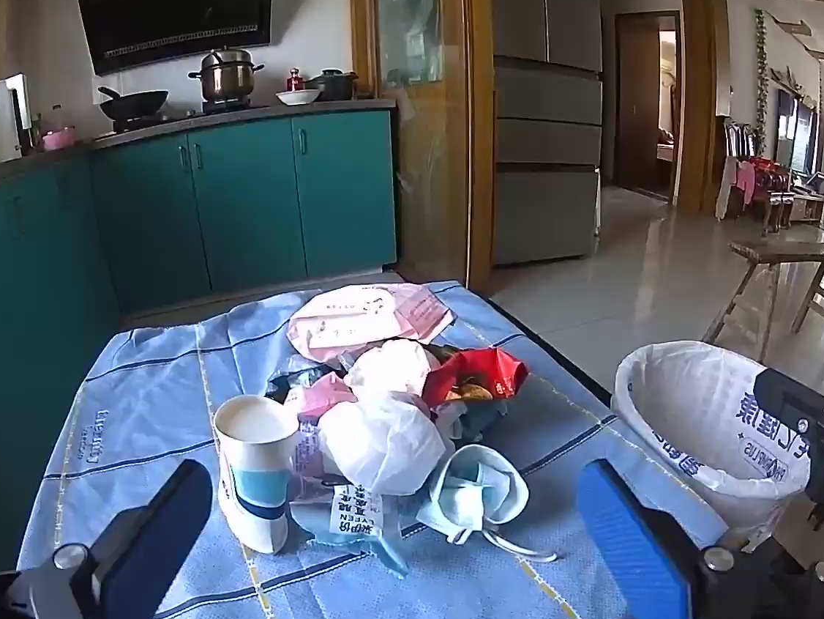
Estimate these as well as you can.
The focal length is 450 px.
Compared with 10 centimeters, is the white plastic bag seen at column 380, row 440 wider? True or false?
false
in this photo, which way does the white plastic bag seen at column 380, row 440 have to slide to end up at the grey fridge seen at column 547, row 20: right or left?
right
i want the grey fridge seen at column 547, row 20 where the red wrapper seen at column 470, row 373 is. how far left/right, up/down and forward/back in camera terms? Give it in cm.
left: 64.3 centimeters, then down: 145.4 centimeters, then back: 124.4 centimeters
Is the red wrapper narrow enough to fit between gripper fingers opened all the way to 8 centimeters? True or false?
true
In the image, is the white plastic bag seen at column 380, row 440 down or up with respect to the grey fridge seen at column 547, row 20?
down
